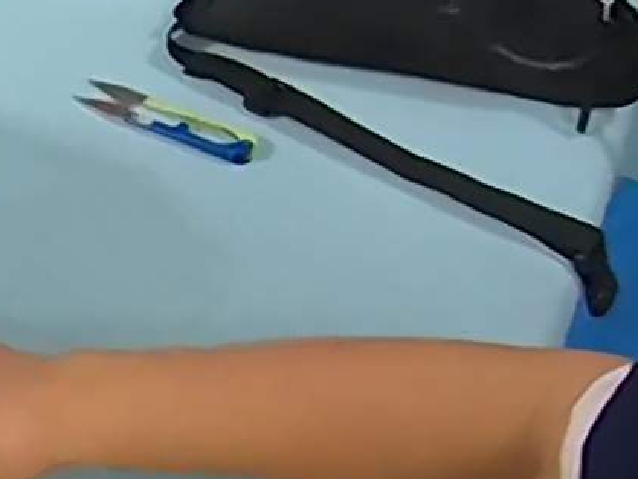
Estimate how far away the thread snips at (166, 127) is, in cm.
61.5
